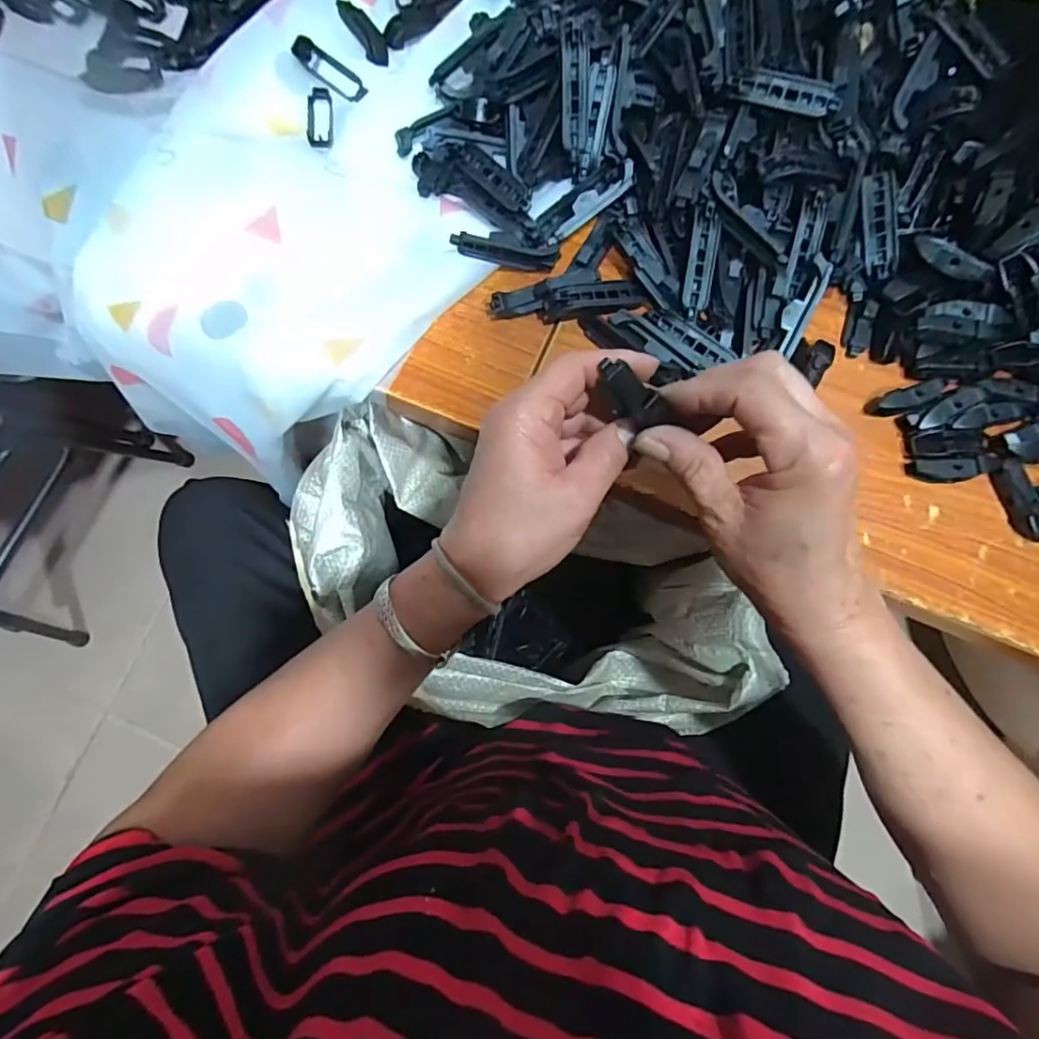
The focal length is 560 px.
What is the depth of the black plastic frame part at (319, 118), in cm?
41.4
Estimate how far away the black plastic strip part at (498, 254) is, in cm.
39.0
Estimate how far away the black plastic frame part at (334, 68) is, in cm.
41.3
